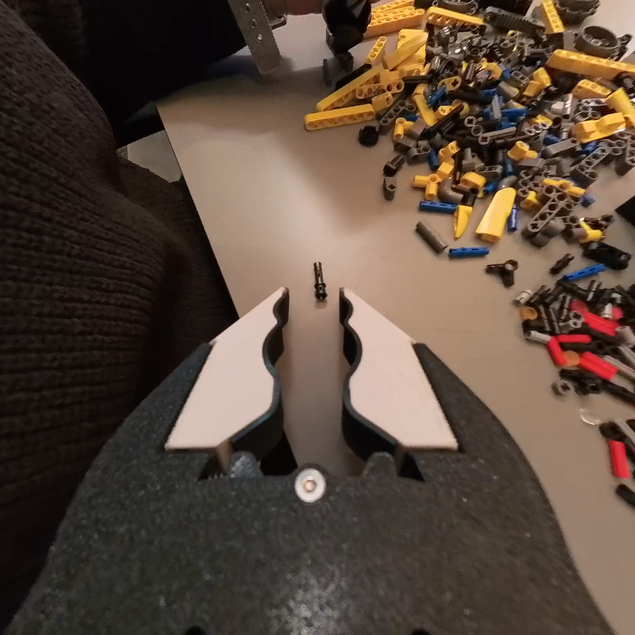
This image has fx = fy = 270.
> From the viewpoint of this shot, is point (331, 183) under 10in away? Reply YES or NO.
YES
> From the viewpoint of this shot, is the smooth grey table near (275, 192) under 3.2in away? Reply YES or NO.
NO
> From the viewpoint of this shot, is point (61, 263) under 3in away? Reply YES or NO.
NO
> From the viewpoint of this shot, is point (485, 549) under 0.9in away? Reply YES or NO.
NO
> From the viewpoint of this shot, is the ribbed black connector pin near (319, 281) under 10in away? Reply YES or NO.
YES
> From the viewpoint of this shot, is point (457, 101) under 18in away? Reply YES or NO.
YES
